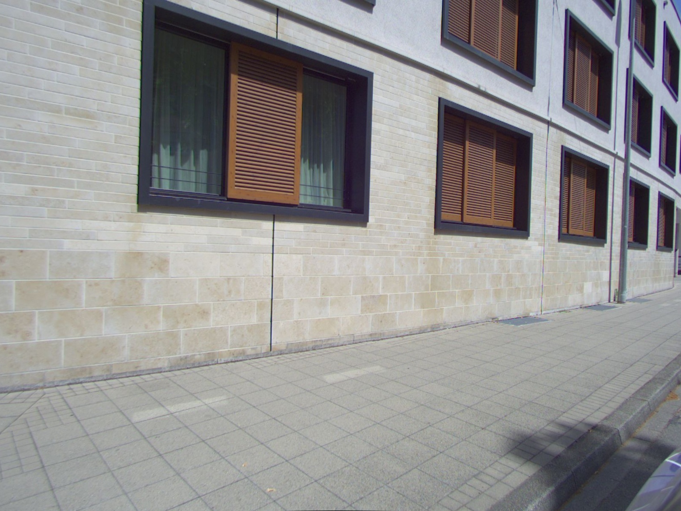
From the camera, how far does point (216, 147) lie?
5378 mm

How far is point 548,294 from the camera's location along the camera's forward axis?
9.28 m

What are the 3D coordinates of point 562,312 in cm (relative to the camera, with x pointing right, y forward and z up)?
(492, 938, -121)

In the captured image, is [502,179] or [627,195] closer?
[502,179]

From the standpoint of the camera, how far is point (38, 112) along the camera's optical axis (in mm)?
3822

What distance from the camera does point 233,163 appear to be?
5043mm

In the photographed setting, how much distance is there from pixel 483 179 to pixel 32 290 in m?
7.07

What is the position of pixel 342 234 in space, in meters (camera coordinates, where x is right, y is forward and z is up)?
(0.03, 5.80, 0.27)

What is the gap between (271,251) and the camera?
17.1 feet

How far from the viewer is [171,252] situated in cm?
453

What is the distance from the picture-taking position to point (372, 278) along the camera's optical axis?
6.12m

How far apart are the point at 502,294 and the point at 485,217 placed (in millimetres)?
1463

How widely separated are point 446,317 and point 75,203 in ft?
18.0

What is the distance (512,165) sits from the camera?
8.67 metres

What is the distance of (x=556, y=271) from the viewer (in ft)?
31.3

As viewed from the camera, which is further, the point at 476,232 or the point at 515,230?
the point at 515,230

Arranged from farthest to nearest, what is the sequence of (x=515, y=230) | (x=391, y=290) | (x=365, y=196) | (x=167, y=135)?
(x=515, y=230)
(x=391, y=290)
(x=365, y=196)
(x=167, y=135)

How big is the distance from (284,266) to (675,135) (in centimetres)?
1954

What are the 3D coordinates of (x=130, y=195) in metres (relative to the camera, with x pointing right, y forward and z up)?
(-2.13, 4.28, 0.59)

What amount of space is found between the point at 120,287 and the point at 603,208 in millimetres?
11958

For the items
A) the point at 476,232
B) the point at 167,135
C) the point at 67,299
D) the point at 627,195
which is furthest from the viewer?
the point at 627,195

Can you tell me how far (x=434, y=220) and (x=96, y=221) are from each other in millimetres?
4761
